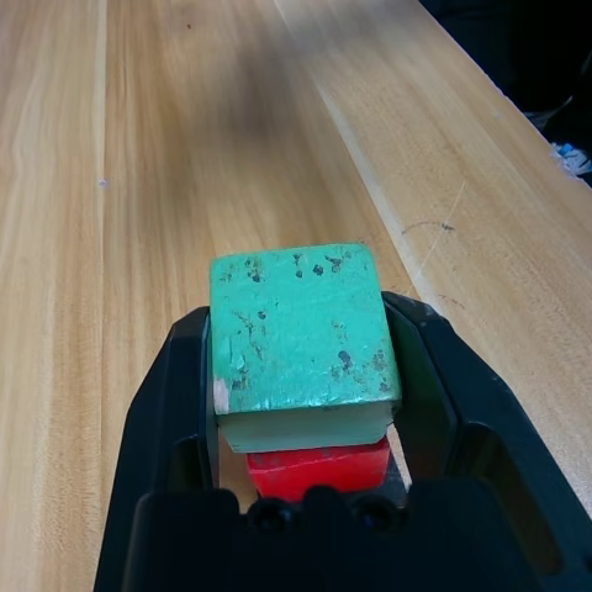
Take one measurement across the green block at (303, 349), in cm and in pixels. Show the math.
True span ≈ 5.1 cm
Edges: (295, 250), (311, 446)
Span in pixels = √((311 - 295)² + (446 - 250)²) = 197 px
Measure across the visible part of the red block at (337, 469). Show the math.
True span ≈ 3.8 cm
Edges: (252, 479), (386, 464)
Span in pixels = √((386 - 252)² + (479 - 464)²) = 135 px
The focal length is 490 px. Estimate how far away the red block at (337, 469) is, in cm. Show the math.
Distance = focal length × true span / span in pixels = 490 × 3.8 / 135 = 13.8 cm
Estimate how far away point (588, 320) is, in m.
0.186
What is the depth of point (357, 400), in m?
0.104
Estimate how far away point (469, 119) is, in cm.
26.3
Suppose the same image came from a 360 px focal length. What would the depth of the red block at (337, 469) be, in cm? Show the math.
Distance = focal length × true span / span in pixels = 360 × 3.8 / 135 = 10.1 cm
